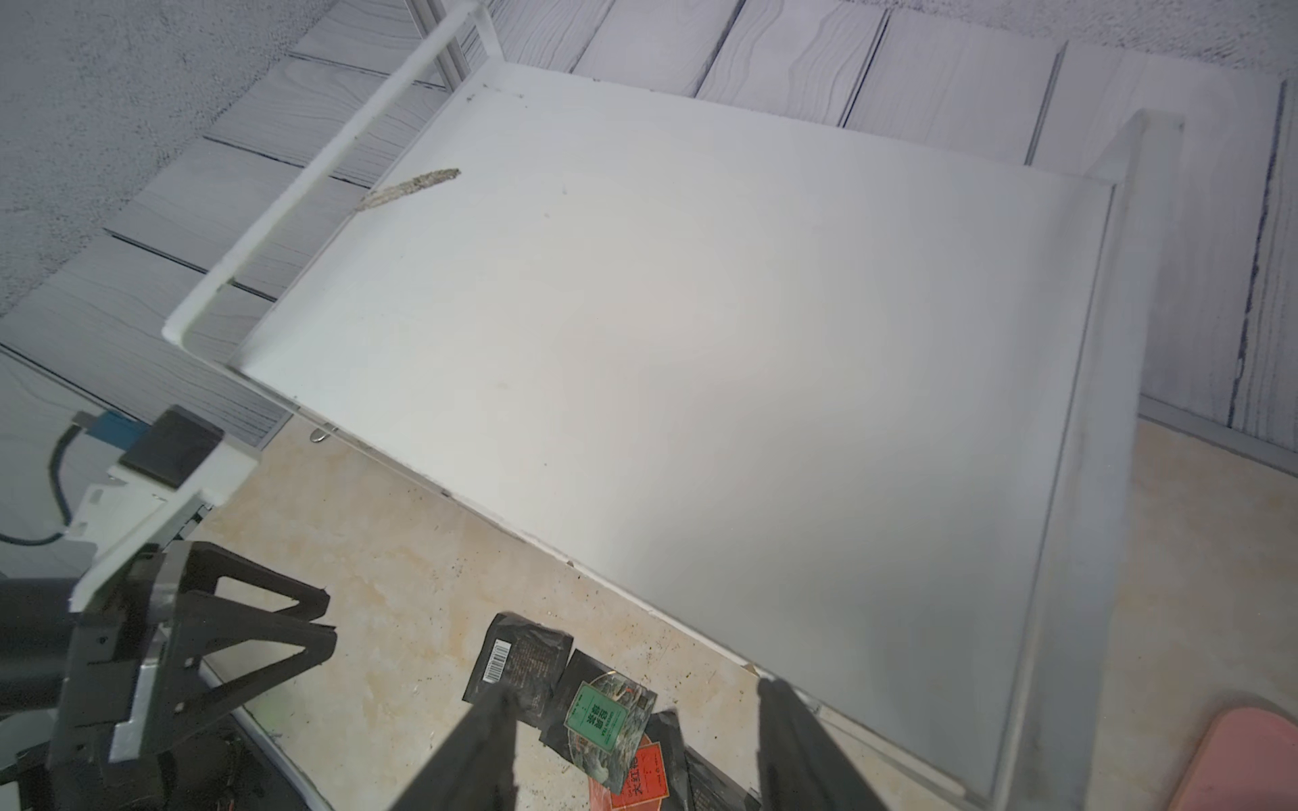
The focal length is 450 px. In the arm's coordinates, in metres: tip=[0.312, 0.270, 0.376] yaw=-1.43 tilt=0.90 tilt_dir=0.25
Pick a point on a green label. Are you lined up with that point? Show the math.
Green label: at (597, 716)
Where the gripper would land if lowered vertically: (695, 665)
Offset right in the image ≈ -0.089 m
Offset up in the image ≈ -0.039 m
Image right, in the arm's axes = (cos(yaw), sin(yaw)) = (cos(-1.43), sin(-1.43)) = (0.140, -0.990)
Image up, in the arm's axes = (-sin(yaw), cos(yaw)) = (0.990, 0.140)
Move = offset right × image right + offset up × image up = -0.089 × (0.140, -0.990) + (-0.039) × (0.990, 0.140) = (-0.051, 0.083) m
Target = tip + move = (0.312, 0.270) + (-0.051, 0.083) = (0.261, 0.353) m
Distance to move = √((-0.051)² + 0.083²) = 0.097 m
Lined up (within 0.02 m)? 0.097 ≥ 0.02, so no
